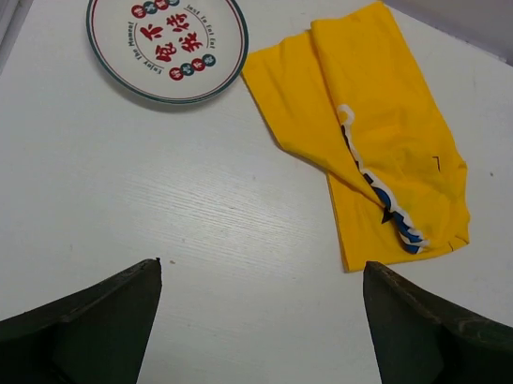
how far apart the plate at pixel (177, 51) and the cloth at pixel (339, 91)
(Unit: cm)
approximately 23.1 centimeters

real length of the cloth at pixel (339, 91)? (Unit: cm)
approximately 37.8 centimeters

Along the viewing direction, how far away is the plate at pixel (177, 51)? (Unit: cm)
approximately 48.3 centimeters

